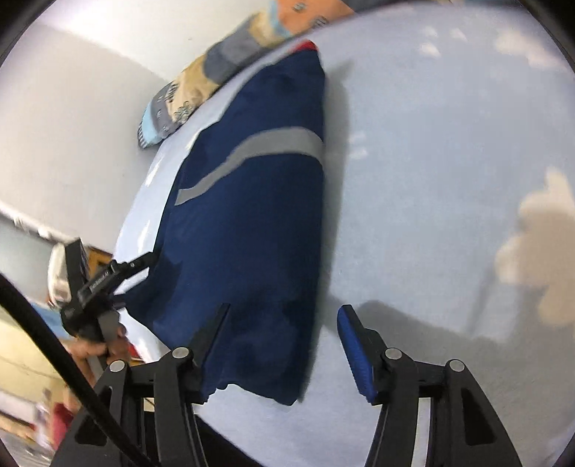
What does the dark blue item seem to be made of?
It seems to be made of a soft woven or knitted fabric.

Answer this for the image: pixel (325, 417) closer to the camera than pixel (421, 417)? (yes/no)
no

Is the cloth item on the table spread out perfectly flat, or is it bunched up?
It is loosely bunched up, with creases and folds in it.

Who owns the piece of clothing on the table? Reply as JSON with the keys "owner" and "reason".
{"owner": null, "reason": "The photo can't show who the clothing belongs to."}

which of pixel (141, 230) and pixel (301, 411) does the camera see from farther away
pixel (141, 230)

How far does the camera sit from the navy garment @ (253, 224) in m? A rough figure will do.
0.14 m

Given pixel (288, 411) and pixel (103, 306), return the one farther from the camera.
pixel (103, 306)

